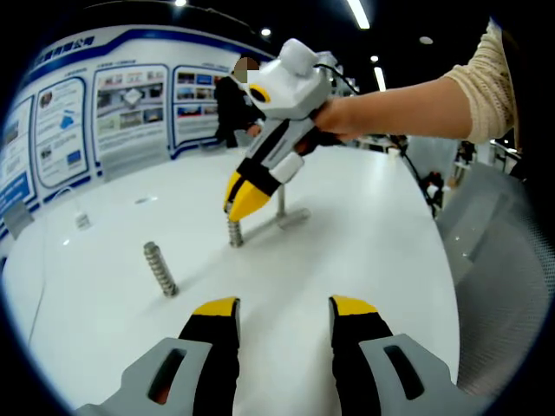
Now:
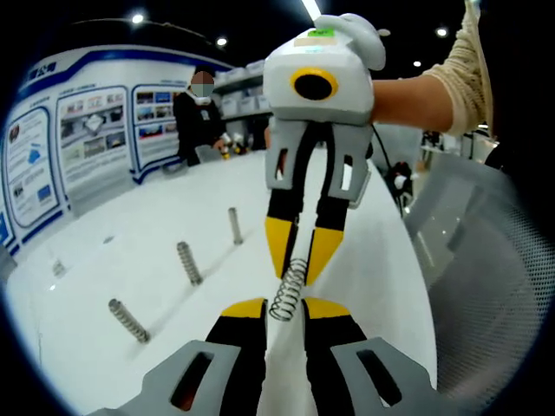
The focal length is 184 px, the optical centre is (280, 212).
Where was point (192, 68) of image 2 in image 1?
[236, 54]
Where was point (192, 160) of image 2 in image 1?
[230, 143]
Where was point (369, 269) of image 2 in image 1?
[403, 257]
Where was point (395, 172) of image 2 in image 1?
[428, 181]
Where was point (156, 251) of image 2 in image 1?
[193, 215]
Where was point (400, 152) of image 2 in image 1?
[433, 164]
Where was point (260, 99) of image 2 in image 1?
hidden
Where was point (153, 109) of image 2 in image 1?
[193, 90]
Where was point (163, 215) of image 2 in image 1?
[201, 185]
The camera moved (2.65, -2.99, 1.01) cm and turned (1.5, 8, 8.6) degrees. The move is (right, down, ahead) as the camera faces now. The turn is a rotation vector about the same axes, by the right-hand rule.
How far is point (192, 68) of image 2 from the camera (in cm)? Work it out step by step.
Same point in image 1: (236, 54)
Lens distortion: too large to triangulate
Depth ≈ 193.2 cm
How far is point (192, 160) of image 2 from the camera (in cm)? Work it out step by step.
Same point in image 1: (230, 143)
Lens distortion: too large to triangulate
Depth ≈ 125.6 cm
